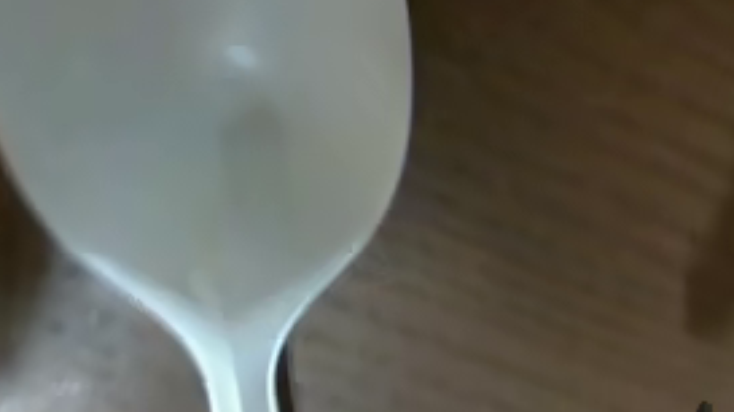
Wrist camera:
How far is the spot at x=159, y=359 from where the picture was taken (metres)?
0.105 m
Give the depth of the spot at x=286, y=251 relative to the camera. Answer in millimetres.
97 mm
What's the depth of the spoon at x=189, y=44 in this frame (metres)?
0.083 m
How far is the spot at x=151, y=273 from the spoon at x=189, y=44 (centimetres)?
2.8 cm
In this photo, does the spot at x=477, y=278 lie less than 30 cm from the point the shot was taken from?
yes
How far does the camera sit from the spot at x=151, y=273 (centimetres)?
9.7 cm
